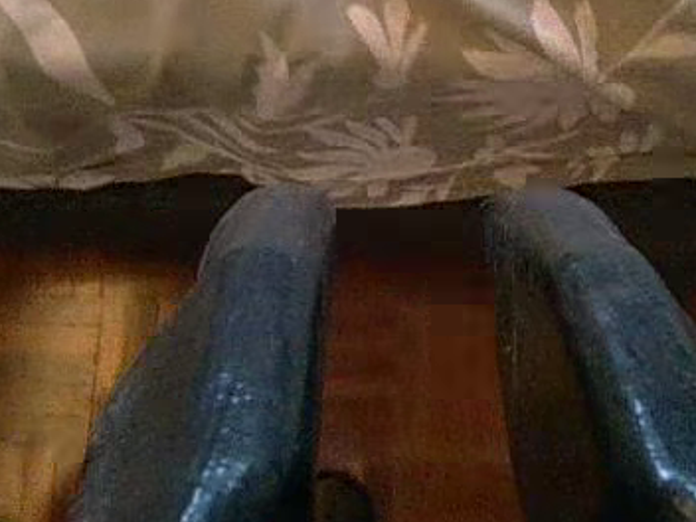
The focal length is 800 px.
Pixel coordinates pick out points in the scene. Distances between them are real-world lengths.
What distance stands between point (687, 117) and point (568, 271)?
295 millimetres

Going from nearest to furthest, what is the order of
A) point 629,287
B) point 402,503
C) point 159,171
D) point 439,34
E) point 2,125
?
point 629,287
point 439,34
point 2,125
point 159,171
point 402,503

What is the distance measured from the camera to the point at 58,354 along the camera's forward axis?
0.734 m

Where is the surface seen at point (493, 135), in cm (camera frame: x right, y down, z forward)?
(6.7, -5.8, 35.9)

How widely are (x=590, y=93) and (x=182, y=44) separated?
0.168 m

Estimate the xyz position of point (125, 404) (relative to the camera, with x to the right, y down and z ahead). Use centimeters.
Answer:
(-1.8, 1.1, 6.5)

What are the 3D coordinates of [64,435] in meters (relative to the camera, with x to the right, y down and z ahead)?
(-0.254, 0.154, 0.727)

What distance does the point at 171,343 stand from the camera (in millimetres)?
68

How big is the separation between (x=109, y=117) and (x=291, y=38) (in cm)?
9.6

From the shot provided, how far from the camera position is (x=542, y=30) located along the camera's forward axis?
0.299 m

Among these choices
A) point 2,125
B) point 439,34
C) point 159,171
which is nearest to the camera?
point 439,34

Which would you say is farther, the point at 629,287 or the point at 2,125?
the point at 2,125

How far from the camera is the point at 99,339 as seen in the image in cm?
73.4

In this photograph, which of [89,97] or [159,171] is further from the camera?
[159,171]

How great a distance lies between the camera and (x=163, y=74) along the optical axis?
31.8cm

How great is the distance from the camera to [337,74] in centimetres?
31.7

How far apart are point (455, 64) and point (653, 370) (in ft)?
0.862

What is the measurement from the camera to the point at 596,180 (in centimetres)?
40.1

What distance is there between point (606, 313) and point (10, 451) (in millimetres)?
752

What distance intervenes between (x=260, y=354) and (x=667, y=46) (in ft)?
0.939

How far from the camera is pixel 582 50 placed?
30.3cm

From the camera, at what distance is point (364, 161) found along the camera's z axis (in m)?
0.392
